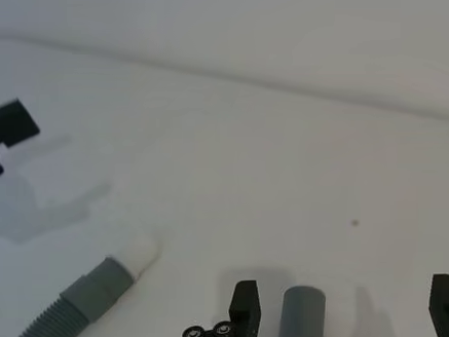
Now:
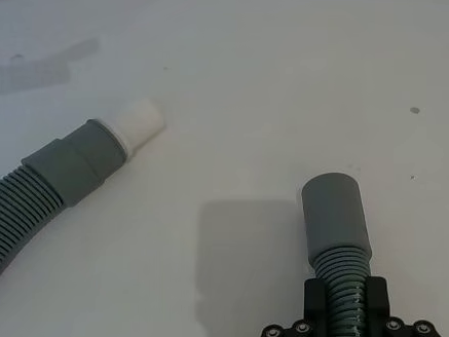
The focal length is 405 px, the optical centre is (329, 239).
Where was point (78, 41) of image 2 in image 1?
[95, 184]
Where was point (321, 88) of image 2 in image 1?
[281, 210]
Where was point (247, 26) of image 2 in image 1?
[224, 161]
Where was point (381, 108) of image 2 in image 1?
[328, 223]
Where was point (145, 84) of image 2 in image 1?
[146, 217]
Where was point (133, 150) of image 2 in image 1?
[138, 275]
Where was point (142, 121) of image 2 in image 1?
[144, 251]
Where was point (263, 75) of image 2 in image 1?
[237, 202]
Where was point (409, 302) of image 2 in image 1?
out of view
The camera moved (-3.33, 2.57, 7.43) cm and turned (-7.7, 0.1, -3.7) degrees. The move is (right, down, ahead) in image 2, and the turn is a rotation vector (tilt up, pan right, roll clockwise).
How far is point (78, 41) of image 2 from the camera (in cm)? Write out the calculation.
Match in image 1: (95, 184)
Lens distortion: small
Without the rotation = (95, 184) rotated by (7.7, -0.1, 3.7) degrees = (93, 111)
Shift in y = 111 - 41 = 70 px
Pixels from centre = 111 - 239 = -128 px
Depth = (focal length * move down - pixels from centre * move ahead) / shift = (405 * 2.57 - (-128) * 7.43) / 70 = (1040.85 - (-951.04)) / 70 = 1991.89 / 70 = 28.5 cm
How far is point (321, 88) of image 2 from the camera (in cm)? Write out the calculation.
Match in image 1: (281, 210)
Lens distortion: small
Without the rotation = (281, 210) rotated by (7.7, -0.1, 3.7) degrees = (283, 151)
Shift in y = 151 - 88 = 63 px
Pixels from centre = 151 - 239 = -88 px
Depth = (focal length * move down - pixels from centre * move ahead) / shift = (405 * 2.57 - (-88) * 7.43) / 63 = (1040.85 - (-653.84)) / 63 = 1694.69 / 63 = 26.9 cm
